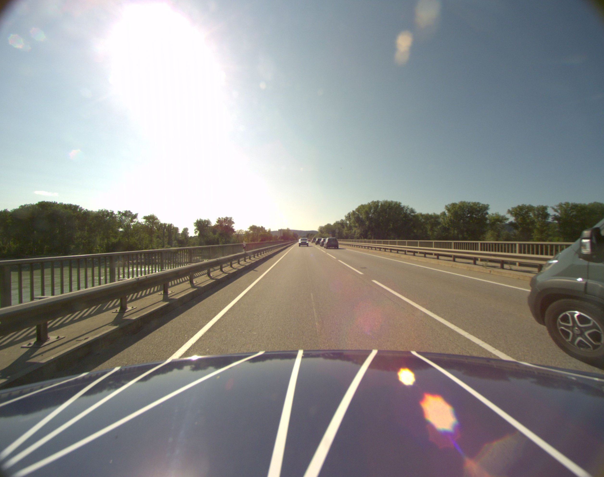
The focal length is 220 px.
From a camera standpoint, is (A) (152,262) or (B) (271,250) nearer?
(A) (152,262)

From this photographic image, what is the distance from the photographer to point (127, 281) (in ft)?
18.9

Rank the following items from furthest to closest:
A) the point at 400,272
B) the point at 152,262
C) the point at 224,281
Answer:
1. the point at 400,272
2. the point at 224,281
3. the point at 152,262

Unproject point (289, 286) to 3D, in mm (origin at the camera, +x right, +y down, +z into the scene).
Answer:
(-426, 1692, 7612)

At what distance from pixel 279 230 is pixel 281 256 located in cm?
2872

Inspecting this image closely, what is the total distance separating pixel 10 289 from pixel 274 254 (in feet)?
62.4

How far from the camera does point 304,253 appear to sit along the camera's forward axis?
81.2ft

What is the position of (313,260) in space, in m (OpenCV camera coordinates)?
(0.85, 1.63, 15.97)

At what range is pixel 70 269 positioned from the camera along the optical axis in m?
4.37

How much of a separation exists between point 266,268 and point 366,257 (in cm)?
874

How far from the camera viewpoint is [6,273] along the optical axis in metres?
3.40

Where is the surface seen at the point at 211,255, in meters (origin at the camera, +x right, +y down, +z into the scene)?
(-4.62, 0.89, 11.14)

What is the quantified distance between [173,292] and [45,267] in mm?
2736

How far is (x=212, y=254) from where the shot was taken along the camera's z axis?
11324 mm

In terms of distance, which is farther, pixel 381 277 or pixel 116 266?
pixel 381 277

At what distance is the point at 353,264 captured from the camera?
520 inches

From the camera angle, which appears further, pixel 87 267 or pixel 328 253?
pixel 328 253

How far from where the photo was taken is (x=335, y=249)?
95.9 ft

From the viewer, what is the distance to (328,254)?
819 inches

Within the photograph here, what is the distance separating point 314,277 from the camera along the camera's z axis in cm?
924

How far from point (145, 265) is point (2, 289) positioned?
3136mm

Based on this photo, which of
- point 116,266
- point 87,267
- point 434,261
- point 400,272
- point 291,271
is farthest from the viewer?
point 434,261

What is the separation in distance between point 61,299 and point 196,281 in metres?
3.75
